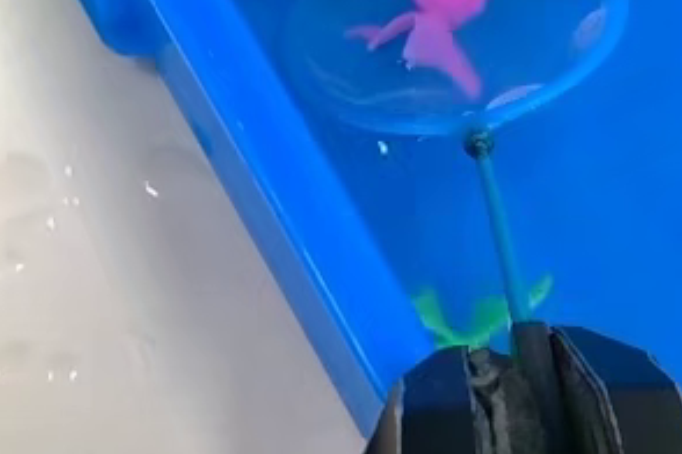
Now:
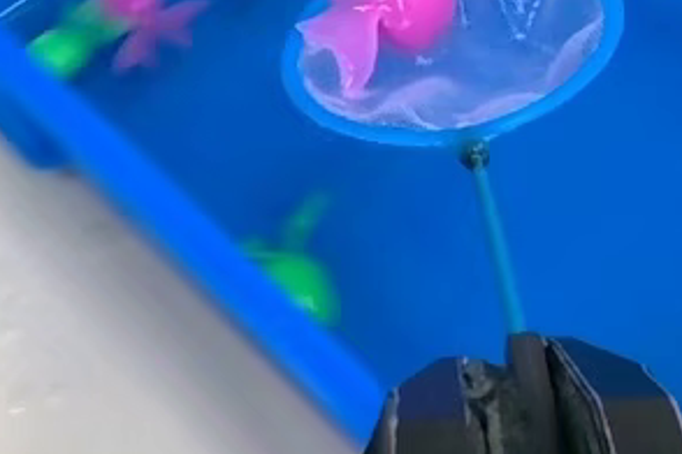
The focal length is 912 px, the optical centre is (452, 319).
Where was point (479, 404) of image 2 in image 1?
on the gripper
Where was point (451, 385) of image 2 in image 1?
on the gripper
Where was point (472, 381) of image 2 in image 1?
on the gripper
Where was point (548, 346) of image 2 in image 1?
on the gripper
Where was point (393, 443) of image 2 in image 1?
on the gripper
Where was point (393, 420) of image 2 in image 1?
on the gripper
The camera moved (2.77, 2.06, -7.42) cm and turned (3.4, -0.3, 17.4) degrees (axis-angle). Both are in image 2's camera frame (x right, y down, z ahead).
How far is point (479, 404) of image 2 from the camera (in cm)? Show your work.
Match in image 1: it moves with the camera, so can't triangulate
Depth by eye ≈ 7.8 cm
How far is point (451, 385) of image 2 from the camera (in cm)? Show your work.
Match in image 1: it moves with the camera, so can't triangulate
Depth by eye ≈ 8.0 cm
